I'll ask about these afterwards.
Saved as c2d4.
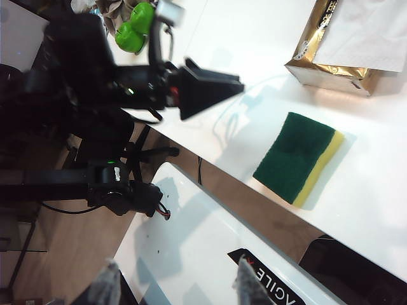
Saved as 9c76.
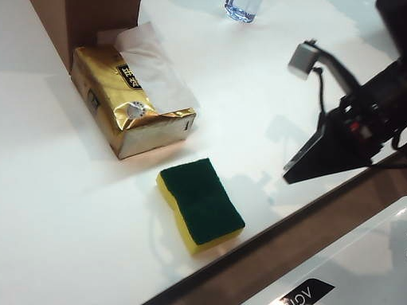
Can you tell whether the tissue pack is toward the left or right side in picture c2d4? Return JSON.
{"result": "right"}
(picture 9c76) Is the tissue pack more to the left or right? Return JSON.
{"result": "left"}
